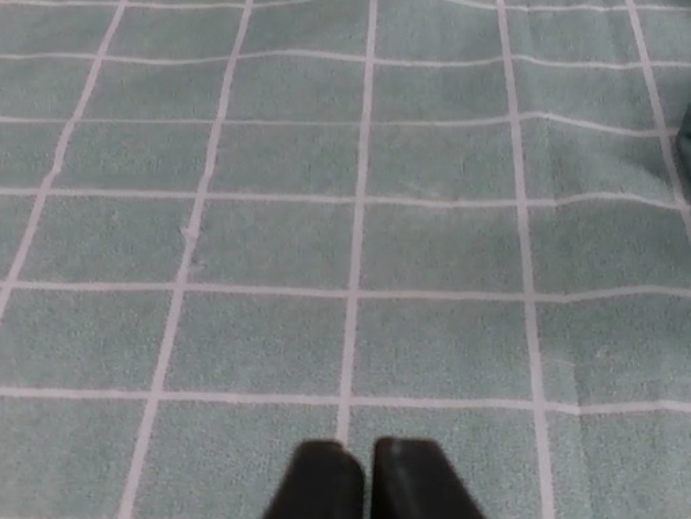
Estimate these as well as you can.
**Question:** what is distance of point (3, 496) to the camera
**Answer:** Depth: 0.281 m.

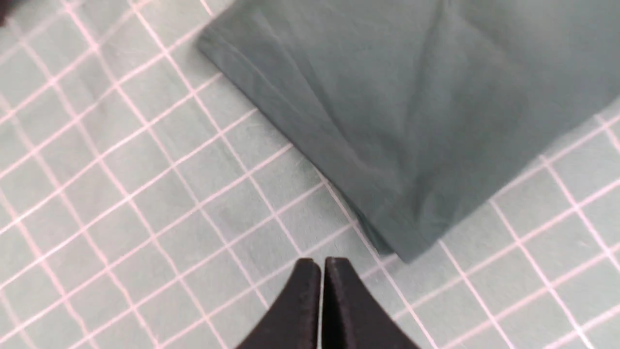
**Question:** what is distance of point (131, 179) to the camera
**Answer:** Depth: 0.354 m.

